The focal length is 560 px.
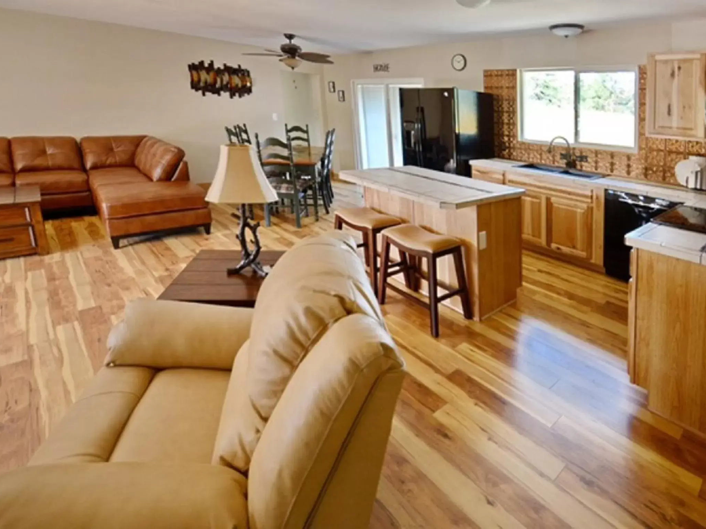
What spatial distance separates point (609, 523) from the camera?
6.45ft

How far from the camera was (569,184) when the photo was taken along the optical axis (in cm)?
449

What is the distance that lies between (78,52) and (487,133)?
5.49m

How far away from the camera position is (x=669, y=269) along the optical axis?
234cm

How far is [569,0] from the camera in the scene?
3455mm

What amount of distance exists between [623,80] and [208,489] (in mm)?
4590

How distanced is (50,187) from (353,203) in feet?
12.2

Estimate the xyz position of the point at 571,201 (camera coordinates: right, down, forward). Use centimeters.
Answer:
(177, -51, 450)

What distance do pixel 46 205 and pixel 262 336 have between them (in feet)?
20.8

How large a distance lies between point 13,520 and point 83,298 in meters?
3.50

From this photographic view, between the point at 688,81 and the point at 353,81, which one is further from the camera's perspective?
the point at 353,81

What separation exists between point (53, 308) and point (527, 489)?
355cm

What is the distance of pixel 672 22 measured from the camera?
13.0ft

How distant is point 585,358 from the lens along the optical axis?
3111mm

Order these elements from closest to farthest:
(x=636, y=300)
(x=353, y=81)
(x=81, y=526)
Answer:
(x=81, y=526), (x=636, y=300), (x=353, y=81)

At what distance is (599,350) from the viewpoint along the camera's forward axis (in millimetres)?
3192

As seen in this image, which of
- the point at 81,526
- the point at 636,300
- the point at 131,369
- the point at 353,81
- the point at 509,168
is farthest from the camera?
the point at 353,81

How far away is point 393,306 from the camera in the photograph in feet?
13.0

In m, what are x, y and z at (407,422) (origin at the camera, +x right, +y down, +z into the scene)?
(0.25, 0.73, 2.57)

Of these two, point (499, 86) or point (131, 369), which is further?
point (499, 86)

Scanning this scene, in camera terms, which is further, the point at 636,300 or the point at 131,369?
the point at 636,300

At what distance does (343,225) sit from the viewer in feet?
15.1

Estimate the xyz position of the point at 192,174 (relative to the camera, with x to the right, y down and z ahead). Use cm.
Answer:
(-245, -138, 846)
